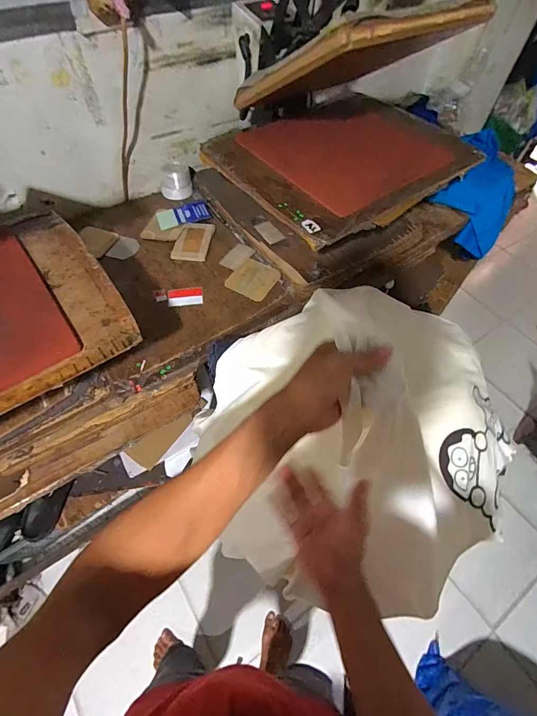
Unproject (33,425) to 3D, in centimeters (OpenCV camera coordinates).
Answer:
(-45.8, 13.1, 67.5)

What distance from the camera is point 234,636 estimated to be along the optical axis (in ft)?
3.81

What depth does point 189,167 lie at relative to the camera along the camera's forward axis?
1086 millimetres

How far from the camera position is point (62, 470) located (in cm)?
67.4

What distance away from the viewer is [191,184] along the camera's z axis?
42.41 inches

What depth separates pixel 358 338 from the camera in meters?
0.36

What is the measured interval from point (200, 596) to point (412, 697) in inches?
42.63

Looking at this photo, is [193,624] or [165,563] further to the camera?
[193,624]

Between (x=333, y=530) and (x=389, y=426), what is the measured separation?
0.624 feet

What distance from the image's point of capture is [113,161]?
0.96m

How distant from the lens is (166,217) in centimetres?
100.0

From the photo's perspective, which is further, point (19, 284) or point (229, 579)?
point (229, 579)

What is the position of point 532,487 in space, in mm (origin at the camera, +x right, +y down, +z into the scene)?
(1138, 559, 1496)

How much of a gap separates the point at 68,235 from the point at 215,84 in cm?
64.5

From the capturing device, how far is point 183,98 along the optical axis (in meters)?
0.96

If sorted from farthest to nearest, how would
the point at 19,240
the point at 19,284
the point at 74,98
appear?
the point at 74,98 > the point at 19,240 > the point at 19,284

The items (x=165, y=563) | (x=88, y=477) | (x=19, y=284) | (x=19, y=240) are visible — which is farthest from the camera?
(x=88, y=477)

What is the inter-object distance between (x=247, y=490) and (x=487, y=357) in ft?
6.90

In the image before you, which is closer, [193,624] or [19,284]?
[19,284]

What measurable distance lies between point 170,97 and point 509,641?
202.0 cm

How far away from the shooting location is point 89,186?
0.97m

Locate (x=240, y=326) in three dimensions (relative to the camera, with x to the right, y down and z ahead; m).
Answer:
(-0.066, -0.075, 0.811)

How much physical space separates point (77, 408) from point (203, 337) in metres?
0.29
